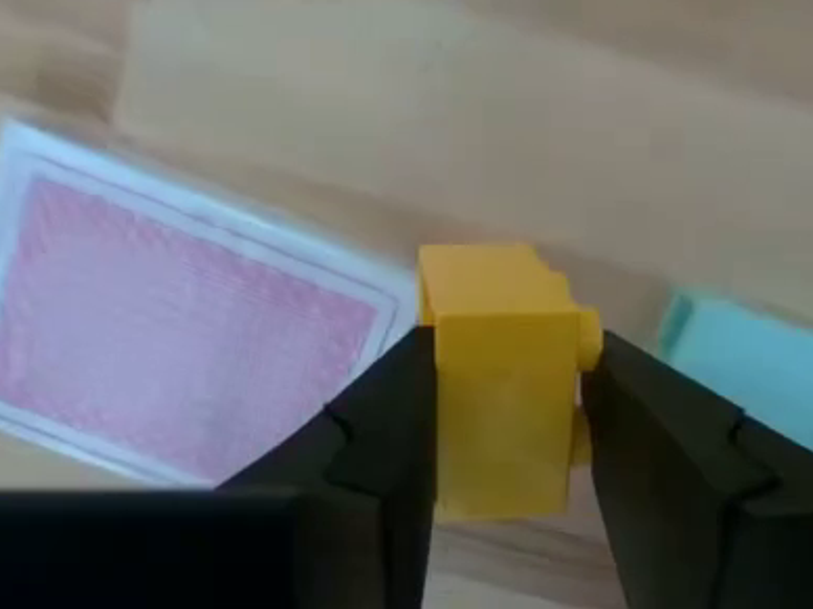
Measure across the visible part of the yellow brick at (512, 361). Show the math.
Actual size ≈ 4.4 cm
Edge pixels: (507, 246), (519, 518)
Size in pixels = √((519 - 507)² + (518 - 246)²) = 272 px
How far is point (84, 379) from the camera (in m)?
0.14
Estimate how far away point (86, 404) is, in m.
0.14
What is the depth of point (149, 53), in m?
0.14
